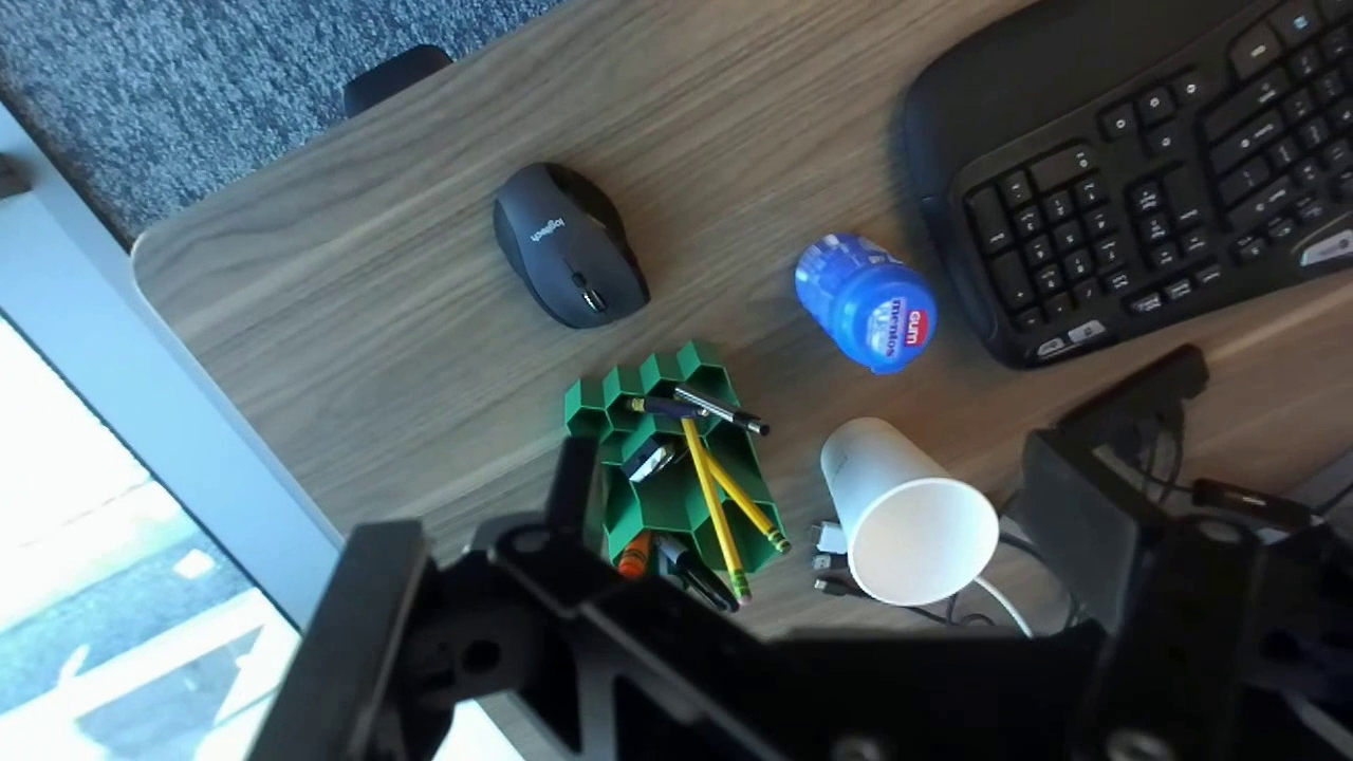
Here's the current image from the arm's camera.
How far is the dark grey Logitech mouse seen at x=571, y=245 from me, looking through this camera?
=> Maybe 16.9in.
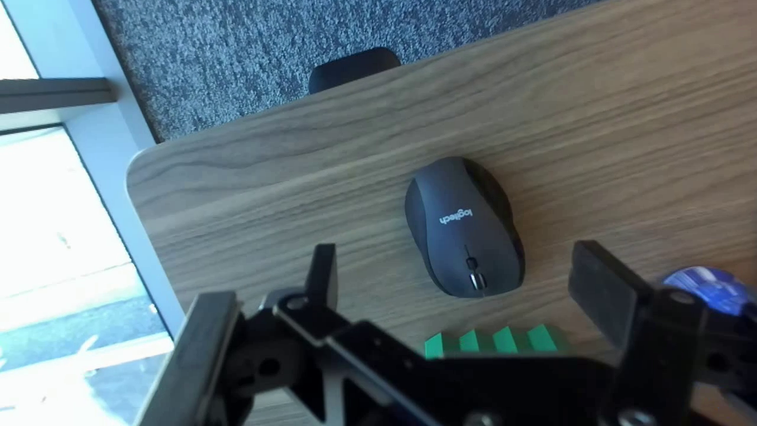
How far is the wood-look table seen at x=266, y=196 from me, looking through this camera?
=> Maybe 12.5in.
